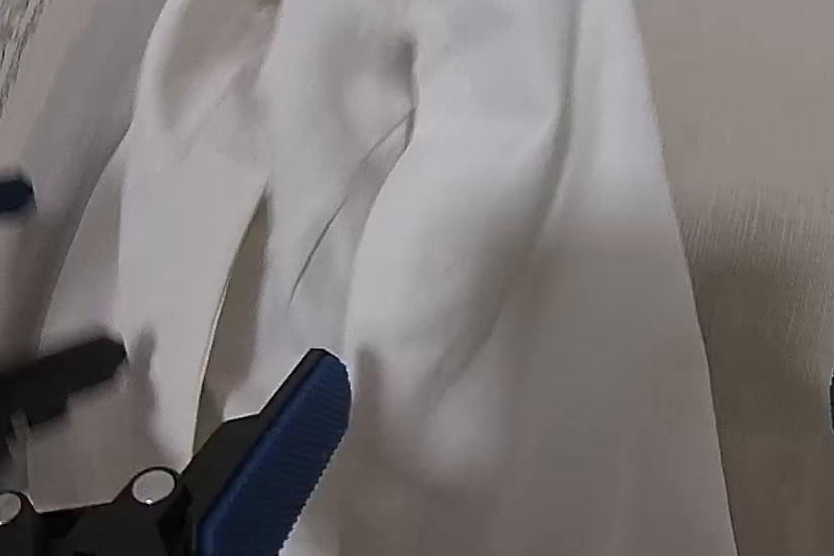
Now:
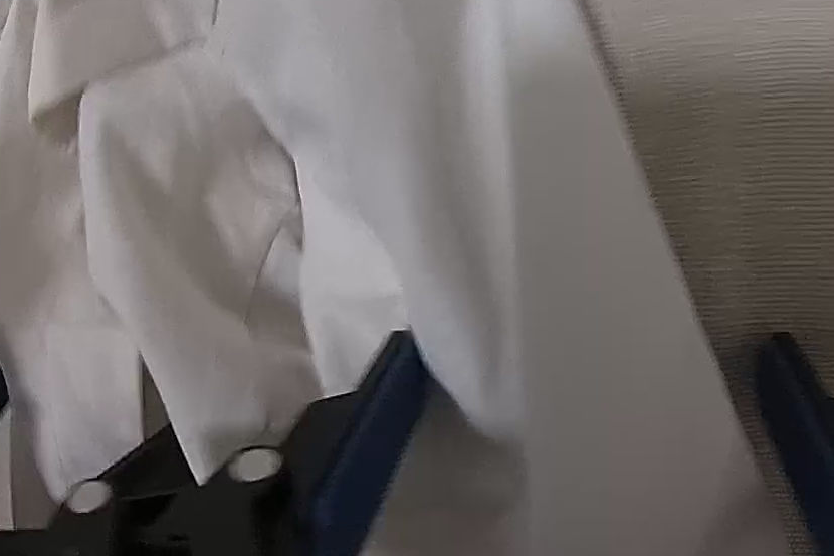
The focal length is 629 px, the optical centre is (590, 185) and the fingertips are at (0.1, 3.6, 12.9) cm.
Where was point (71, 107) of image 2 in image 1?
out of view
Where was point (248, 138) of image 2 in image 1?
[389, 71]
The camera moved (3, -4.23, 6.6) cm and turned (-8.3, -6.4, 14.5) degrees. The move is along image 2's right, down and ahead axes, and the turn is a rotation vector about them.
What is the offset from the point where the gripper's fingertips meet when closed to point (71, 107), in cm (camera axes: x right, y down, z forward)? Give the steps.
In image 1: out of view, so can't triangulate
Estimated depth ≈ 12.9 cm
Right of the camera ≈ -14.5 cm
Down from the camera ≈ -2.2 cm
From the fingertips = (right, down, depth) − fingertips = (-14.5, -2.2, 12.9) − (0.1, 3.6, 12.9) = (-14.6, -5.8, 0.0) cm
Would closing now pinch that exact spot? no
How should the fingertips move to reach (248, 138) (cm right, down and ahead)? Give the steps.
In image 1: (389, 71)
Lens distortion: too large to triangulate
Estimated depth ≈ 14.3 cm
Right of the camera ≈ -8.7 cm
Down from the camera ≈ -1.2 cm
From the fingertips = (right, down, depth) − fingertips = (-8.7, -1.2, 14.3) − (0.1, 3.6, 12.9) = (-8.8, -4.8, 1.4) cm
Would closing now pinch that exact spot? no
